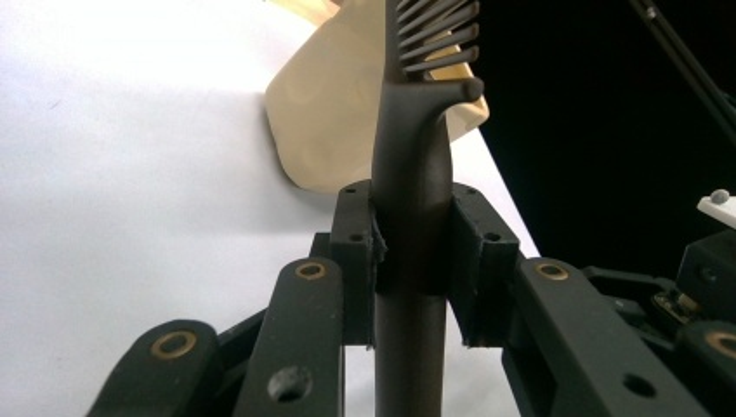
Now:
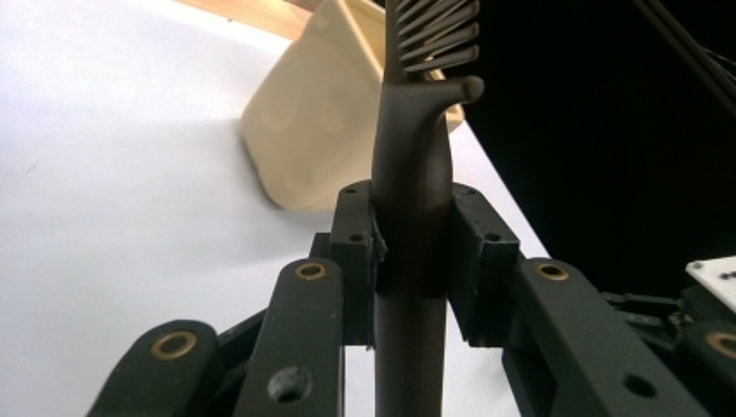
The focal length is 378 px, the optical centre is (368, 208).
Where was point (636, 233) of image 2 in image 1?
[641, 264]
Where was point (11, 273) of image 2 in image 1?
[26, 207]
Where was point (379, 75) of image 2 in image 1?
hidden
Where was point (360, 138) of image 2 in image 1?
hidden
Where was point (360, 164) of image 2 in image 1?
hidden
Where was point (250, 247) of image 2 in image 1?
[261, 219]
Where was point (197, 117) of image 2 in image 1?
[222, 85]
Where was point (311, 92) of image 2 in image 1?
[340, 70]
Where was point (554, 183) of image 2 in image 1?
[564, 205]
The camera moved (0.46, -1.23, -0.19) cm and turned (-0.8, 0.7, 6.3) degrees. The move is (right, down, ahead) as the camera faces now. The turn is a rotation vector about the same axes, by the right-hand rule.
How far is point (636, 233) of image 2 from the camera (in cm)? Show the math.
In image 1: (641, 264)
Lens distortion: small
Corrected for the turn = (641, 264) rotated by (0.8, -0.7, -6.3) degrees = (638, 228)
Shift in y = 228 - 233 = -5 px, too small to triangulate
Depth by eye ≈ 100.2 cm
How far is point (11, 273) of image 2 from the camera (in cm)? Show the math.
In image 1: (26, 207)
Lens distortion: small
Corrected for the turn = (26, 207) rotated by (0.8, -0.7, -6.3) degrees = (19, 240)
Shift in y = 240 - 273 = -33 px
Pixels from centre = 240 - 208 = 32 px
Depth = (focal length × move down - pixels from centre × move ahead) / shift = (378 × (-1.23) - 32 × (-0.19)) / (-33) = (-464.94 - (-6.08)) / (-33) = -458.86 / (-33) = 13.9 cm
